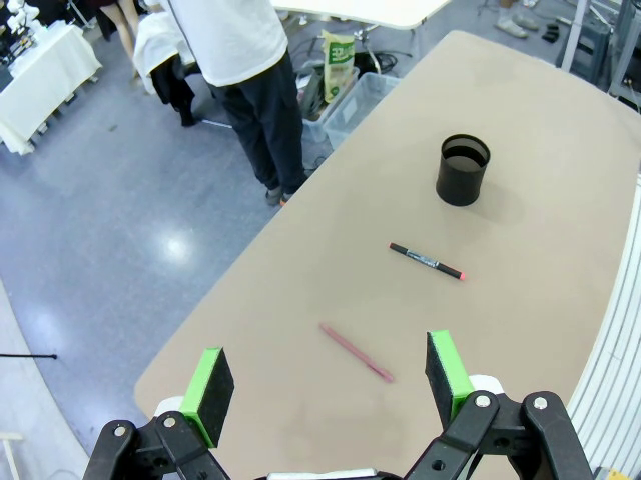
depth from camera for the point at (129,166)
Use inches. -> The point at (129,166) has a depth from the camera of 88.4 in.
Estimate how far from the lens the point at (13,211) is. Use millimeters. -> The camera is separated from the point at (13,211) by 2382 mm.
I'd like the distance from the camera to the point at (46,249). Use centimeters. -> From the lens, the point at (46,249) is about 205.7 cm away.
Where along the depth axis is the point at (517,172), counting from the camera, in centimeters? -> The distance between the lens and the point at (517,172) is 62.4 cm.
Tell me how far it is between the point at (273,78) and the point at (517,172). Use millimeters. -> The point at (517,172) lies at a distance from the point at (273,78) of about 850 mm.
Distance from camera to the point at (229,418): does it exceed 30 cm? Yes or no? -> Yes.
